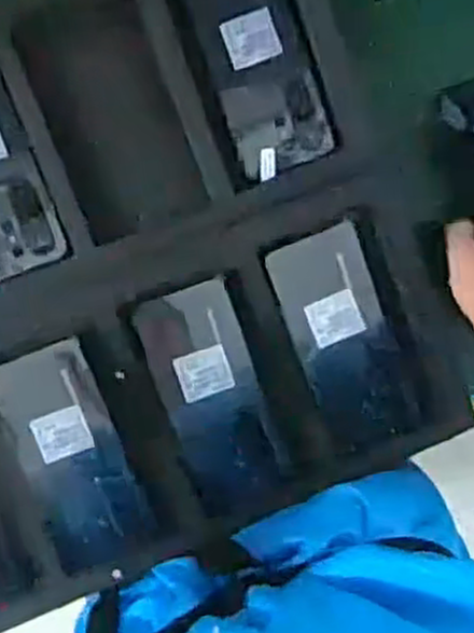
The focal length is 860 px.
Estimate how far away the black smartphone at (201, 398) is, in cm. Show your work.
Opposite edges: (173, 291), (253, 501)
Actual size across the line of sight: about 17.8 cm
Apparent size = sqrt((253 - 173)^2 + (501 - 291)^2) = 225 px
Depth = focal length * actual size / apparent size = 860 * 17.8 / 225 = 68.0 cm
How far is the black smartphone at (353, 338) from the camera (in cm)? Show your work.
Opposite edges: (304, 237), (385, 442)
Actual size across the line of sight: about 17.6 cm
Apparent size = sqrt((385 - 304)^2 + (442 - 237)^2) = 220 px
Depth = focal length * actual size / apparent size = 860 * 17.6 / 220 = 68.8 cm
